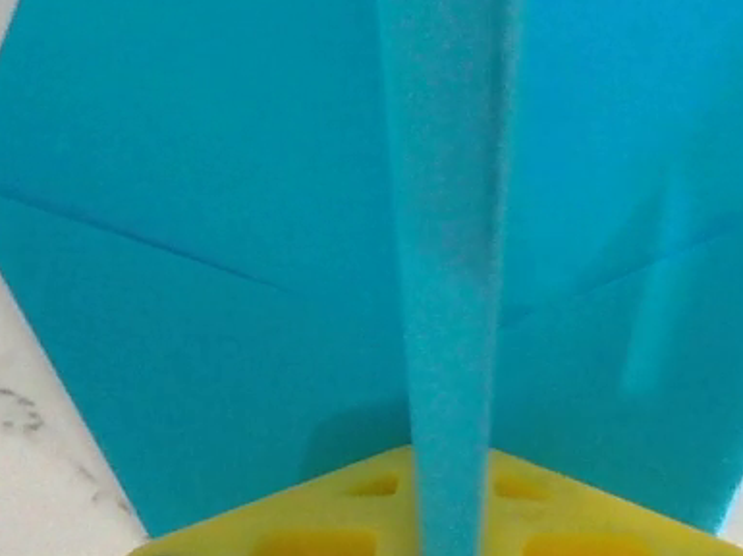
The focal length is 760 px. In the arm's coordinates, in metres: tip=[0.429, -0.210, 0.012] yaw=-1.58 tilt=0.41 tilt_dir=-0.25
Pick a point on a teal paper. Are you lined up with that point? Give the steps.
Teal paper: at (435, 105)
Going straight down, the gripper lands at: (447, 487)
Offset right in the image ≈ -0.002 m
Offset up in the image ≈ 0.048 m
Image right, in the arm's axes = (cos(yaw), sin(yaw)) = (cos(-1.58), sin(-1.58)) = (-0.009, -1.000)
Image up, in the arm's axes = (-sin(yaw), cos(yaw)) = (1.000, -0.009)
Move = offset right · image right + offset up · image up = -0.002 · (-0.009, -1.000) + 0.048 · (1.000, -0.009) = (0.048, 0.002) m
Goal = tip + move = (0.429, -0.210) + (0.048, 0.002) = (0.477, -0.208) m
Length of the move = √(0.048² + 0.002²) = 0.048 m
Lined up (within 0.02 m)? 0.048 ≥ 0.02, so no
